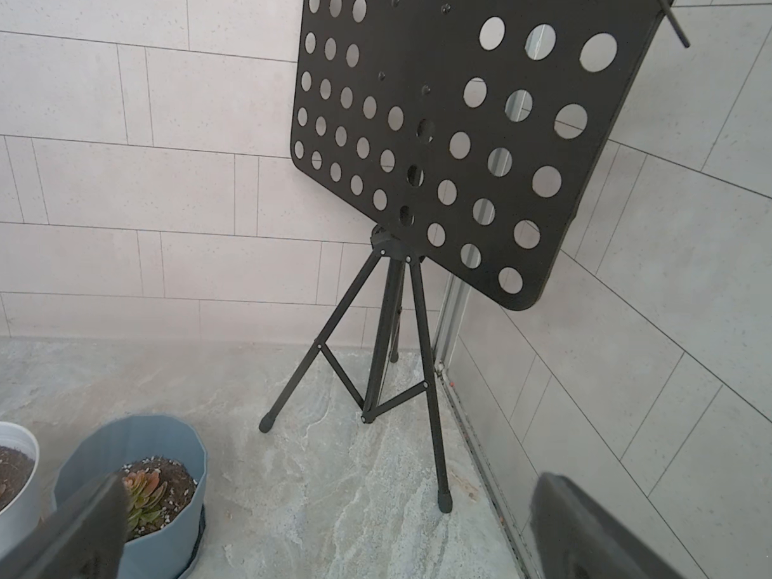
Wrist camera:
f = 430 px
Prompt: How far left/right must the TCP travel to sit in line with the blue pot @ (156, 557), in meters? A rough figure will do. Format: JSON Count right as positive.
Response: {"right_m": -0.16}

Prompt: Compared with the jaws, is the black music stand @ (477, 28) on the left or the right? Format: JSON
Response: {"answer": "right"}

Prompt: Going by the picture from the wrist, should the gripper shift up or shift down to point at the black music stand @ (477, 28)? Format: JSON
Response: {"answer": "up"}

